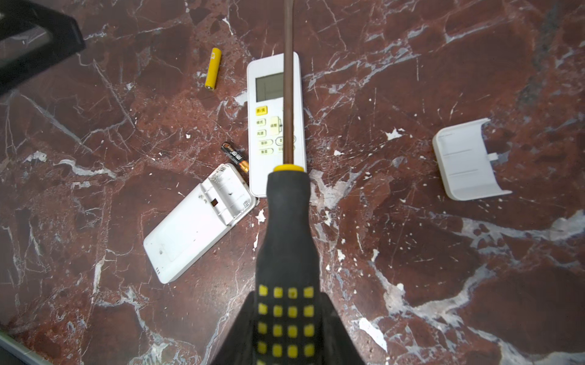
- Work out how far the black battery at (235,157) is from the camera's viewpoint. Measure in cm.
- 21.2 cm
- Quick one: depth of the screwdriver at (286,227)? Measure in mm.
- 76 mm
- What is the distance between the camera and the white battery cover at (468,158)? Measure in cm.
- 16.1 cm
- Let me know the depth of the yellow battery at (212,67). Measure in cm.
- 23.4 cm
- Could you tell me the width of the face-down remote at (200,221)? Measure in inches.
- 2.2 in
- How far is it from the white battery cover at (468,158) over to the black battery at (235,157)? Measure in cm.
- 20.2 cm
